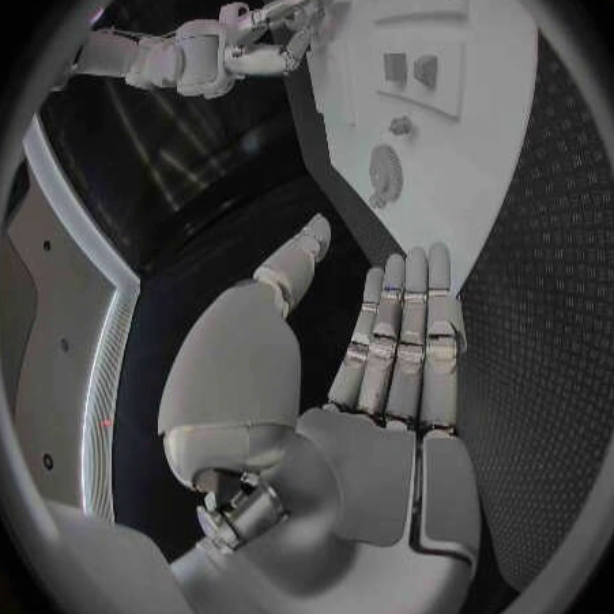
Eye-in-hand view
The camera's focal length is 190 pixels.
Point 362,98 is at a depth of 17 centimeters.
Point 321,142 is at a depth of 38 centimeters.
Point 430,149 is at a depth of 12 centimeters.
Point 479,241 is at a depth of 10 centimeters.
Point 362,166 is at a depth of 25 centimeters.
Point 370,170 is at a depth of 21 centimeters.
